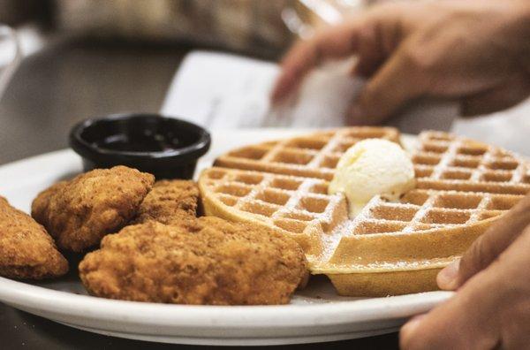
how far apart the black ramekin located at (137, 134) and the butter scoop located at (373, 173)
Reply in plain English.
Best guess: 0.130 metres.
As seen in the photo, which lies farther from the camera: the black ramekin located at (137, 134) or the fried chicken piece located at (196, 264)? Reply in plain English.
the black ramekin
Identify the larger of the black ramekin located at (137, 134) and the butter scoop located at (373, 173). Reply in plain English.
bigger is the black ramekin
